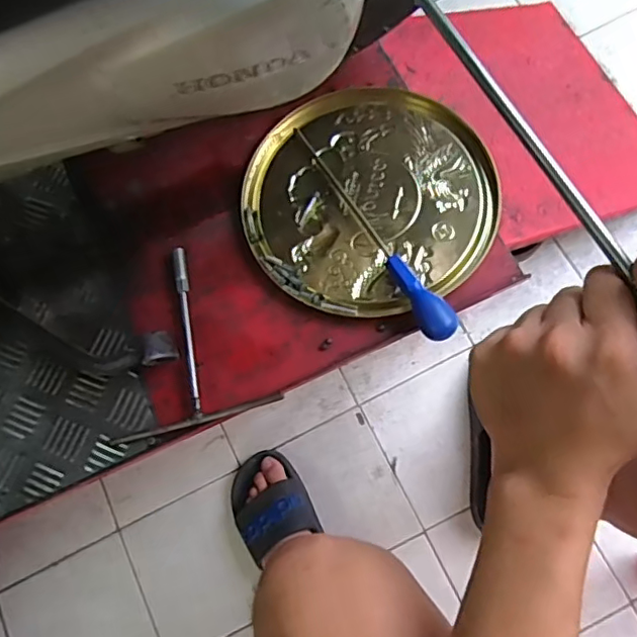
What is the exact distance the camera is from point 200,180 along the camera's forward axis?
0.651m

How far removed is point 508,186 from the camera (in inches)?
32.89

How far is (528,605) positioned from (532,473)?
2.37 inches

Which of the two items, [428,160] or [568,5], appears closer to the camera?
[428,160]

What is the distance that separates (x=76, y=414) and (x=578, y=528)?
47.5 cm

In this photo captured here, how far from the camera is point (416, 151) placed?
0.634 meters

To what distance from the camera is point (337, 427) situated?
2.890 feet

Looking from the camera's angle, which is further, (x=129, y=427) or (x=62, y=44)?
(x=129, y=427)

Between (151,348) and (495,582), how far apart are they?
379 mm

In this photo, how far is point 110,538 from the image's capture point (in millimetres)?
876

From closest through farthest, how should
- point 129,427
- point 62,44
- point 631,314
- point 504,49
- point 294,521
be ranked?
point 631,314
point 62,44
point 129,427
point 294,521
point 504,49

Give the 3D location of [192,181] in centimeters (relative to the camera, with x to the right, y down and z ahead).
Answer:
(-14.0, -15.3, 65.1)

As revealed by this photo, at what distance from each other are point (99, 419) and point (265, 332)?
0.185m

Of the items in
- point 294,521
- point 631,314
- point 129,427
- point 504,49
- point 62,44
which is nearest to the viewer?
point 631,314

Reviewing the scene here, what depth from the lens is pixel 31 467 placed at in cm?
57.2

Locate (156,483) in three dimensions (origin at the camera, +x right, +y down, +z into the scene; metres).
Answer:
(-0.245, 0.250, 0.884)

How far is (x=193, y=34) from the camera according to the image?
0.337 meters

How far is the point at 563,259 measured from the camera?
0.911m

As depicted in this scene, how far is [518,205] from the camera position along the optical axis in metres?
0.818

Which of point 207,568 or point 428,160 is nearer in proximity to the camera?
point 428,160

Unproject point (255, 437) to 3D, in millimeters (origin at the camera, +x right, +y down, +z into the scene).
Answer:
(-96, 180, 885)

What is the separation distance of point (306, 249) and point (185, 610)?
565 mm

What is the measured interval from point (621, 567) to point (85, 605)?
0.759m
